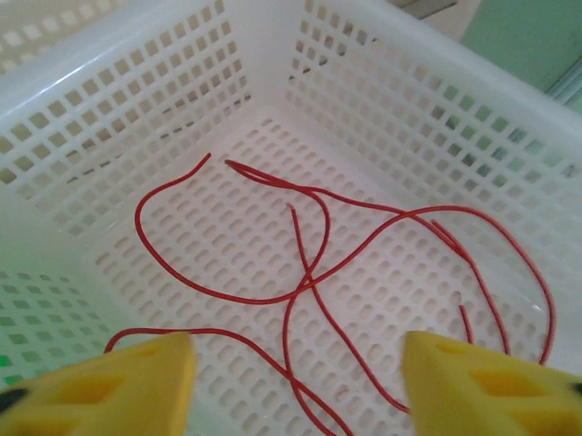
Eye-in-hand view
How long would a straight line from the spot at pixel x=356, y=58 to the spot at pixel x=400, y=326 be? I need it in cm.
17.2
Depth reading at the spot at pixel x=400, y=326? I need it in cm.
22.5
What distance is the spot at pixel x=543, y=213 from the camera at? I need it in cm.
20.2
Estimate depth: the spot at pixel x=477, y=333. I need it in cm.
22.4
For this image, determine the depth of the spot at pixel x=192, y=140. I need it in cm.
26.3
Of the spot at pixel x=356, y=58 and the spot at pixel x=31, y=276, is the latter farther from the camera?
no
